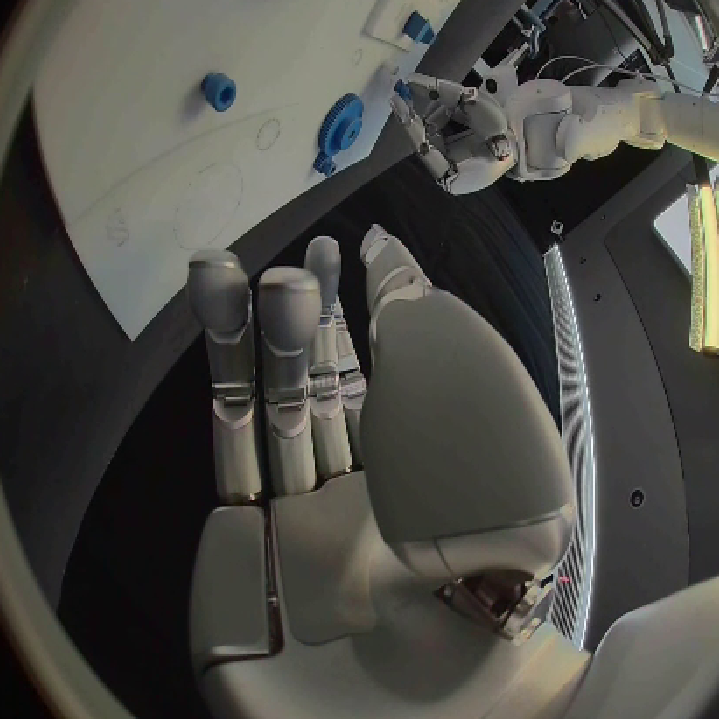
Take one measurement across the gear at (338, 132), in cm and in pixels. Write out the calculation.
Actual size ≈ 7.7 cm
Edge pixels: (318, 172), (356, 97)
Size in pixels = √((356 − 318)² + (172 − 97)²) = 84 px
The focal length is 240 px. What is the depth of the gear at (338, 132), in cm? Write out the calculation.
Distance = focal length × actual size ÷ size in pixels = 240 × 7.7 ÷ 84 = 22.0 cm
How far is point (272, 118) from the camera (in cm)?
13.4
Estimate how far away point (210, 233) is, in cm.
15.5
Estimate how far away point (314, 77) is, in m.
0.137
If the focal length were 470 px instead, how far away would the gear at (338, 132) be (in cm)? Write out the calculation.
Distance = focal length × actual size ÷ size in pixels = 470 × 7.7 ÷ 84 = 43.1 cm
